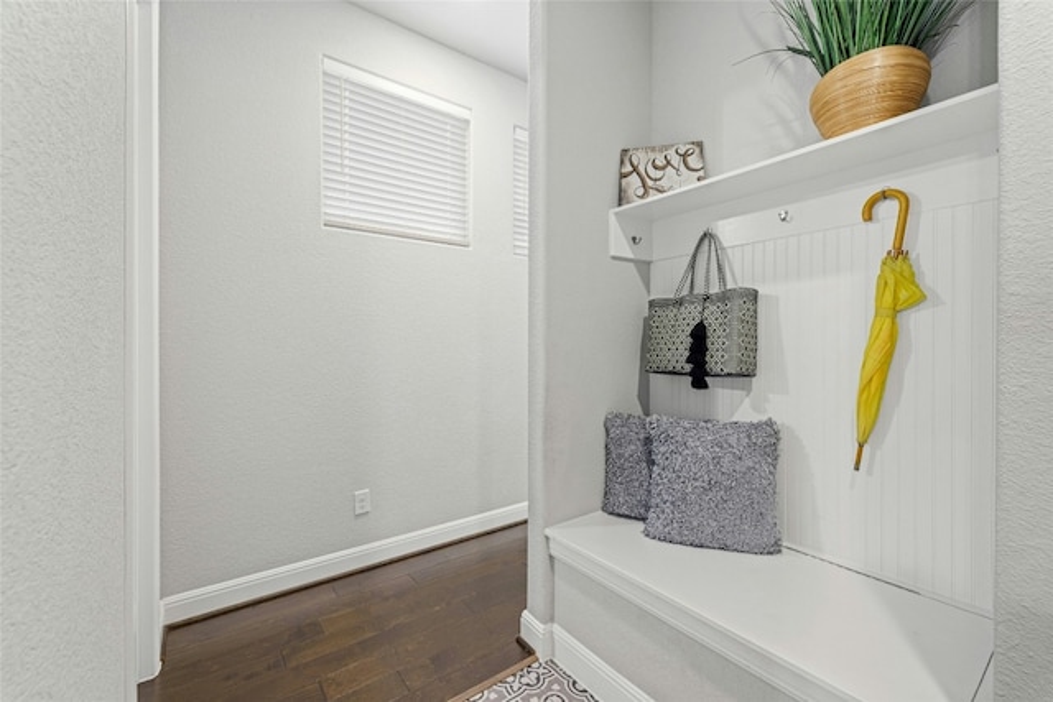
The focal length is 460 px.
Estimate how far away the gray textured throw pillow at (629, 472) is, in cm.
170.2
